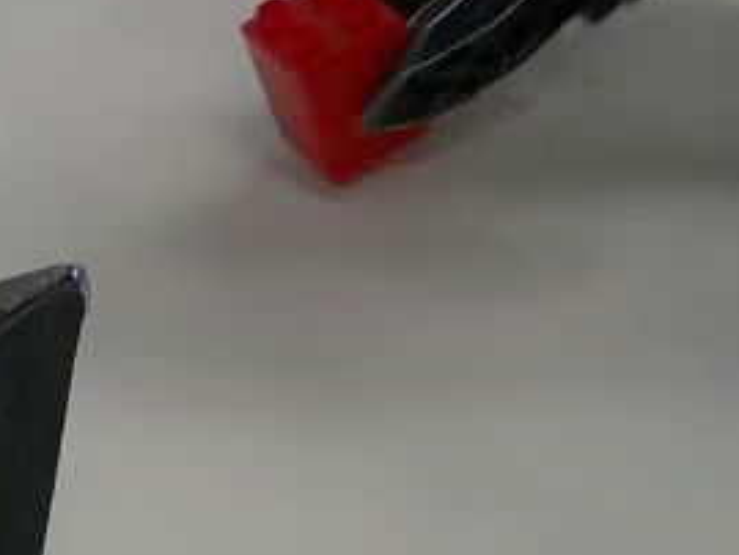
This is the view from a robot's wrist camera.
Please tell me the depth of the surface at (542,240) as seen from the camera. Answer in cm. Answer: 26.1 centimeters
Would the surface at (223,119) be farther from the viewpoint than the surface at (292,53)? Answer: yes
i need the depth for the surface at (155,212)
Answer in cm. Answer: 28.7 centimeters
